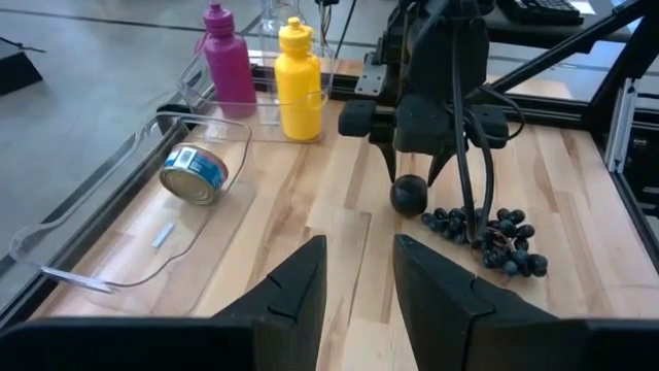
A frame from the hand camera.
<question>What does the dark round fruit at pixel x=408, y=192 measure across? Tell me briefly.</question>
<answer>roughly 4.9 centimeters</answer>
